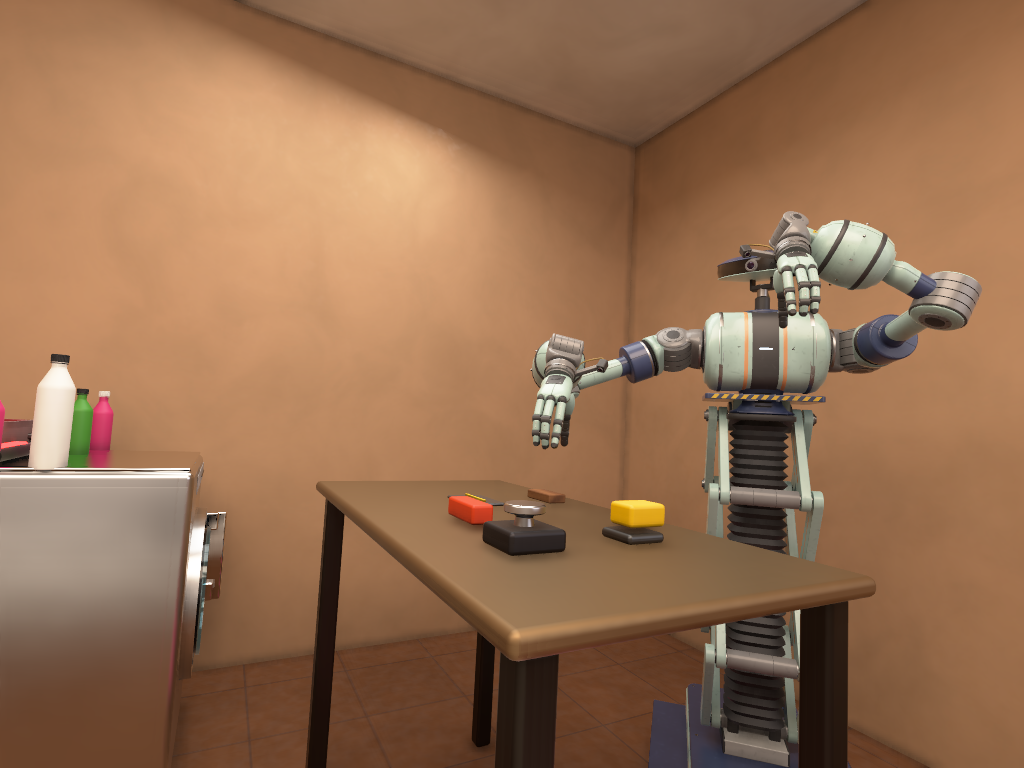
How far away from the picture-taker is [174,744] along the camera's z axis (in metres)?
1.618

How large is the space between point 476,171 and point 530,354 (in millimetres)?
968

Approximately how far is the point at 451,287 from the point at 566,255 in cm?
72.1

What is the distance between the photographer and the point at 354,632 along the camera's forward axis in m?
2.355

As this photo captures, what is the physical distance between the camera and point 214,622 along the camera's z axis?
210.8cm

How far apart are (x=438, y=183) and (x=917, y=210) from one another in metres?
1.955

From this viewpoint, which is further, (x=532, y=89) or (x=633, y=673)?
(x=532, y=89)

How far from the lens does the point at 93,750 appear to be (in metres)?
1.243

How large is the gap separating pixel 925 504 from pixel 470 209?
2.222 m

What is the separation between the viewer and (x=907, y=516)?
5.930ft

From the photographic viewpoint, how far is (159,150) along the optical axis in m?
2.086

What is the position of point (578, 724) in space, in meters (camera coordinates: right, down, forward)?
(0.227, 1.163, 1.840)

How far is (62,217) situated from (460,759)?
7.498 ft

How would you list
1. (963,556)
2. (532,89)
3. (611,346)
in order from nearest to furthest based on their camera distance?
(963,556) → (532,89) → (611,346)

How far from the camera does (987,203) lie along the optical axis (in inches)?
66.21

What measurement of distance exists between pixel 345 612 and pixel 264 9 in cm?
259.5

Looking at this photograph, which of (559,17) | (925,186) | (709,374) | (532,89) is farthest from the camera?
(532,89)

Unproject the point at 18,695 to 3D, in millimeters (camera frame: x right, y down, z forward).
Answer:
(-1087, 686, 1186)

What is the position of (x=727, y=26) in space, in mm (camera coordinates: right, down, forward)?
(895, -1484, 2235)

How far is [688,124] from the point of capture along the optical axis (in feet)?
9.372

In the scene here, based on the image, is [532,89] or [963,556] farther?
[532,89]

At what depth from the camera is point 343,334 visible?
2.385 m

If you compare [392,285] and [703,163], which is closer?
[392,285]
